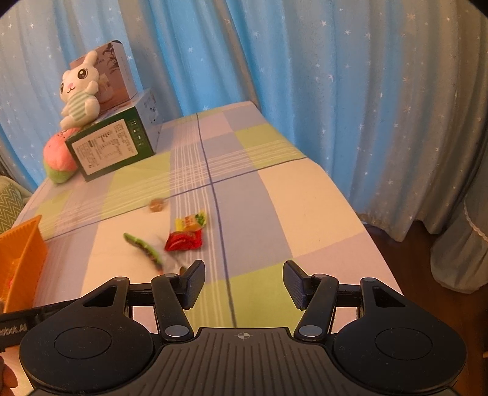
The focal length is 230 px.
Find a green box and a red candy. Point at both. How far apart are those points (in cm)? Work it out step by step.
Green box: pixel (122, 136), depth ≈ 44.5 cm
Red candy: pixel (180, 239), depth ≈ 27.6 cm
Gap across the image ≈ 28.0 cm
Depth gap = 44.5 − 27.6 = 16.9 cm
Distance = √(gap across the image² + depth gap²) = √(28.0² + 16.9²) = 32.7 cm
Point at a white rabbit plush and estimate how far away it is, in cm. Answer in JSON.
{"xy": [78, 87], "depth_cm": 37.0}
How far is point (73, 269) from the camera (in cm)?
28.7
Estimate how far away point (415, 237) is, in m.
1.015
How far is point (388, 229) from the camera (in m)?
1.047
